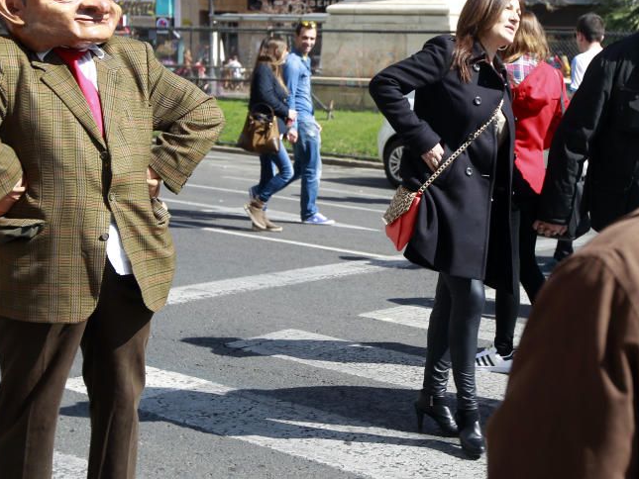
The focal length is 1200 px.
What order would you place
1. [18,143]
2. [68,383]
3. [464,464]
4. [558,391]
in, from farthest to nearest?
[68,383]
[464,464]
[18,143]
[558,391]

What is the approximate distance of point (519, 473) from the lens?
1.57 metres

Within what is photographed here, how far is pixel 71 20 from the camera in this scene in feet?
11.2

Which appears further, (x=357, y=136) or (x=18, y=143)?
(x=357, y=136)

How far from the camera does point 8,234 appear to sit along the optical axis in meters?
3.37

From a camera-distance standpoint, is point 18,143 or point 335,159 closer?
point 18,143

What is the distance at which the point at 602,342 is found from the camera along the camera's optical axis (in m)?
1.50

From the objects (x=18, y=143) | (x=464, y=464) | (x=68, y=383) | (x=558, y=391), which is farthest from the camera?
(x=68, y=383)

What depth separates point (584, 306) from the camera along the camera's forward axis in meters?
1.52

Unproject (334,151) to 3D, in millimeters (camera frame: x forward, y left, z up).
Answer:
(18699, -232, 1365)

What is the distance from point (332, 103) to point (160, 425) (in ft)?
57.4

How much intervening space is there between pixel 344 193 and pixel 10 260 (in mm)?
10999

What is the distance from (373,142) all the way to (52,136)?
1568cm

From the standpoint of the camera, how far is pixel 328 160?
18.4 meters

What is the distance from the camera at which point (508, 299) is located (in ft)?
20.1

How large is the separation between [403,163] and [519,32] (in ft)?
2.93

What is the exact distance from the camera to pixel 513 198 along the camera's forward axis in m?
5.17

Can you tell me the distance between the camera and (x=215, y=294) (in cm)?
780

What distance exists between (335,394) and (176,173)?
2.25m

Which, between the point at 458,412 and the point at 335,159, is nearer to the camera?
the point at 458,412

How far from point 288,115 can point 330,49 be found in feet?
42.8

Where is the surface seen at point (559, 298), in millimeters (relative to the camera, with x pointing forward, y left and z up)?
(1550, -311, -77)

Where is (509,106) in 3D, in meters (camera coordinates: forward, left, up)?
(4.88, -0.78, 0.54)
